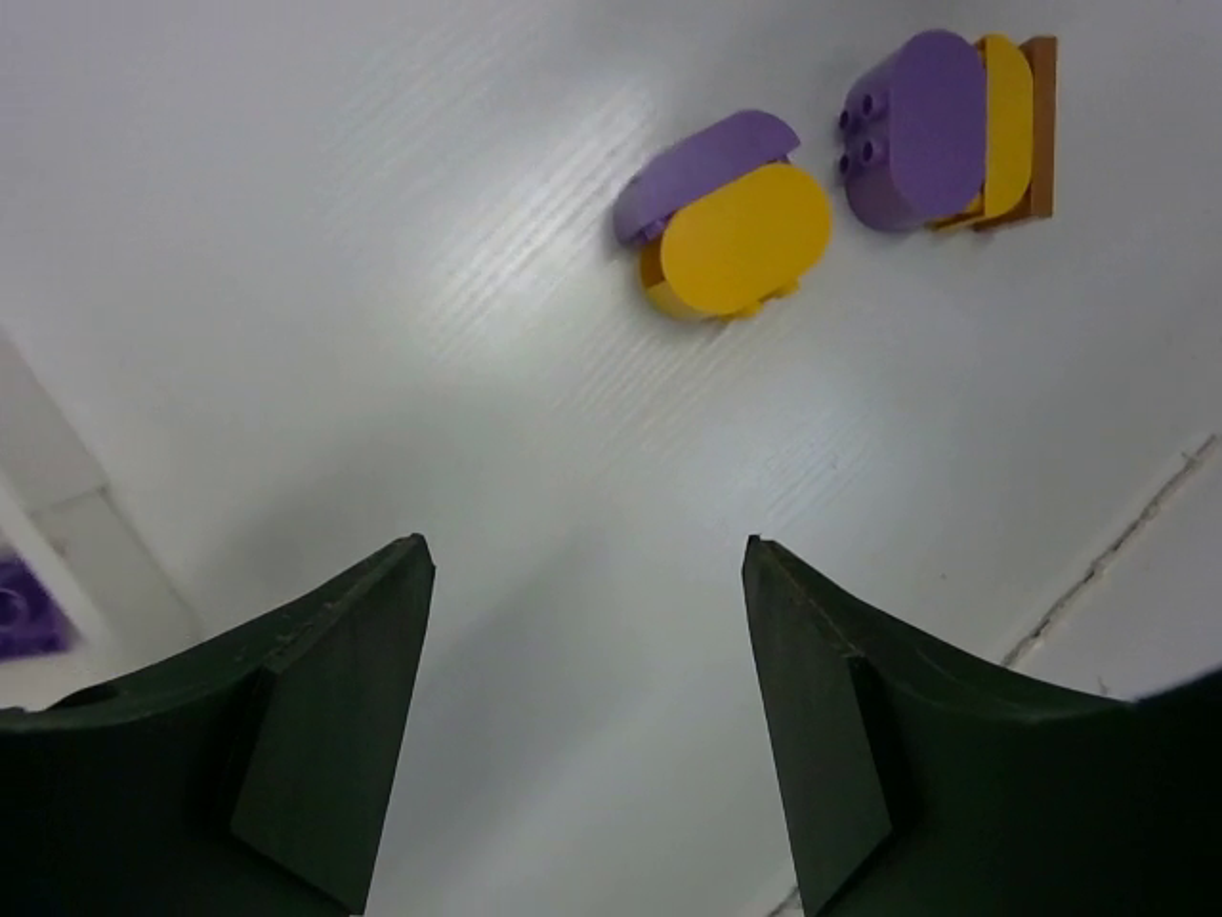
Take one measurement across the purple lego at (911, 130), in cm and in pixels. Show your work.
Real size ≈ 5.0 cm
Opposite edges: (841, 130), (986, 130)
Apparent size = 986 − 841 = 145 px
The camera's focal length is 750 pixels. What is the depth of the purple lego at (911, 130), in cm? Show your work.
Depth = focal length × real size ÷ apparent size = 750 × 5.0 ÷ 145 = 25.9 cm
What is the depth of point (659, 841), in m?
0.30
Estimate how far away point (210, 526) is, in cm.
25.0
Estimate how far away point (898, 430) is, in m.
0.30
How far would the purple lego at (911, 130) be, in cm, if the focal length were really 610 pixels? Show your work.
Depth = focal length × real size ÷ apparent size = 610 × 5.0 ÷ 145 = 21.0 cm
